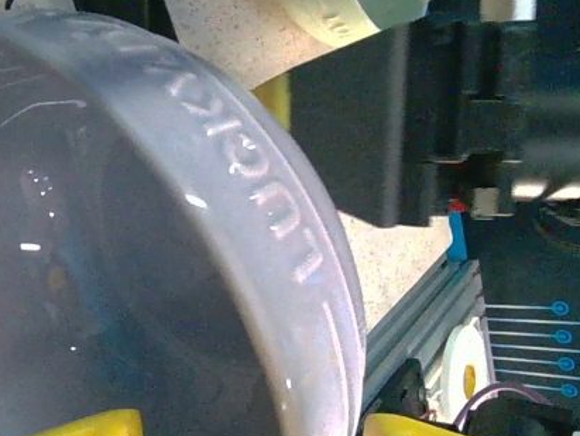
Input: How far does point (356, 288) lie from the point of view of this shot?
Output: 11.8 centimetres
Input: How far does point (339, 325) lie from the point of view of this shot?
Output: 10.8 centimetres
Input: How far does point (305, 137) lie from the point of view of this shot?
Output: 17.0 centimetres
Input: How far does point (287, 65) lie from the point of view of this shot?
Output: 39.0 centimetres
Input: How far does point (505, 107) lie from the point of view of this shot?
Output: 16.7 centimetres
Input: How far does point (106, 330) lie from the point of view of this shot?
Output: 19.4 centimetres
